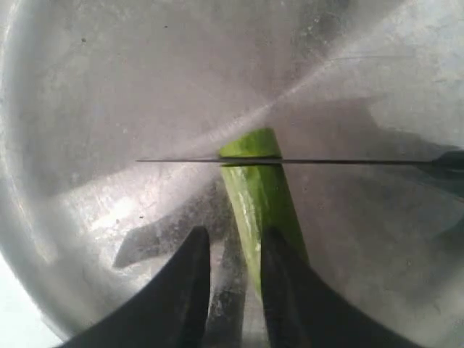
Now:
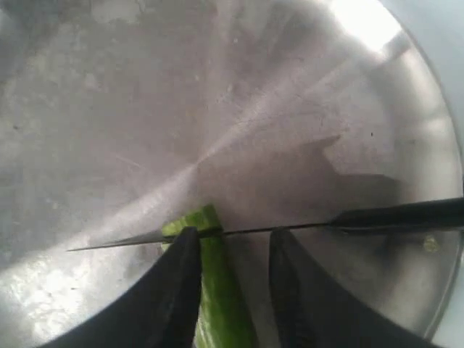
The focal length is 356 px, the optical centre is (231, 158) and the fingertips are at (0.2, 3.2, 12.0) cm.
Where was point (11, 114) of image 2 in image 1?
[78, 25]
